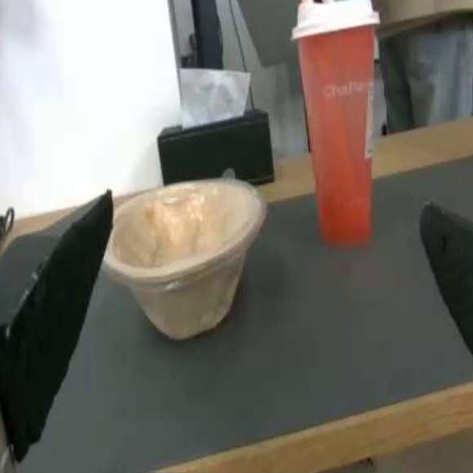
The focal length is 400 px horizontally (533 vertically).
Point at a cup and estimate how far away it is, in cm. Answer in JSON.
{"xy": [334, 32], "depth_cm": 37.3}
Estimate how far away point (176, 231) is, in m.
0.44
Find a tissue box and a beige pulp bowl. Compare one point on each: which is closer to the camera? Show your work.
Tissue box: pixel (198, 153), depth: about 68.2 cm
Beige pulp bowl: pixel (181, 239), depth: about 43.4 cm
Comparison: 43.4 < 68.2
Closer: beige pulp bowl
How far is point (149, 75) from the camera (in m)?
0.81
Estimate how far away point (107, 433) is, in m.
0.27
